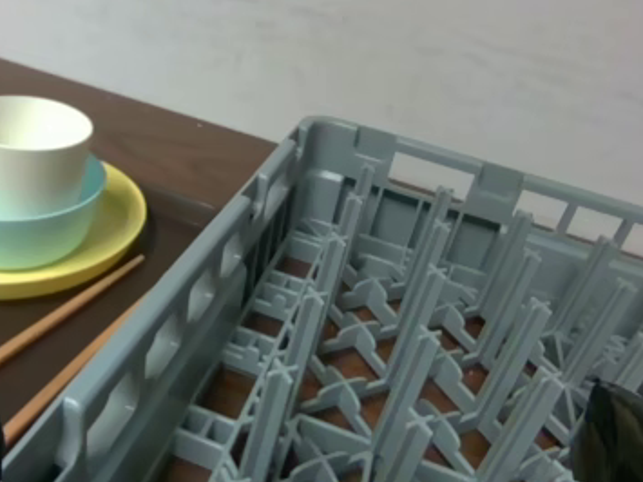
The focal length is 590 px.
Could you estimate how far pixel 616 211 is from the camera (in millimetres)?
418

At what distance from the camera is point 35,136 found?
0.357 m

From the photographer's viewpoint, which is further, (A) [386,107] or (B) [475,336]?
(A) [386,107]

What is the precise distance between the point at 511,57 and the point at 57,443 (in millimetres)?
498

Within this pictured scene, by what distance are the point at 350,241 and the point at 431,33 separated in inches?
10.06

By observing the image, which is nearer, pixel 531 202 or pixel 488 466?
pixel 488 466

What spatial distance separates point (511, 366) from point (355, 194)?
154mm

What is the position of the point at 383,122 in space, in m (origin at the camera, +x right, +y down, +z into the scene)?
(0.061, -0.119, 0.593)

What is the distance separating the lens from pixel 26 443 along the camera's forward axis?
16.3 cm

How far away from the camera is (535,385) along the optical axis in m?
0.263

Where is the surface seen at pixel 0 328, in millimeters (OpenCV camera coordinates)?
(-180, 49, 318)

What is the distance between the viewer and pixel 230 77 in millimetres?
611

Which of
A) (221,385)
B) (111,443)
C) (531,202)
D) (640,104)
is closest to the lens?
(111,443)

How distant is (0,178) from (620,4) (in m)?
0.495

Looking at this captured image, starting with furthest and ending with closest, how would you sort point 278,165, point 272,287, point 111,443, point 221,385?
point 272,287 → point 278,165 → point 221,385 → point 111,443

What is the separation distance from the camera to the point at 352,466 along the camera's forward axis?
287mm

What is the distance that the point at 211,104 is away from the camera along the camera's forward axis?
0.630 metres

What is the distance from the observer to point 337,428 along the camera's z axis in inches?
11.70

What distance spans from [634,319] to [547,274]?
0.212ft

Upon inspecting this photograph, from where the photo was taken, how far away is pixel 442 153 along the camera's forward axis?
439mm

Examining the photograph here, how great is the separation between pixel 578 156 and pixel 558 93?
0.208ft

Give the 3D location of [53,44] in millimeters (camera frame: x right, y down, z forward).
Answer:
(-307, -225, 644)
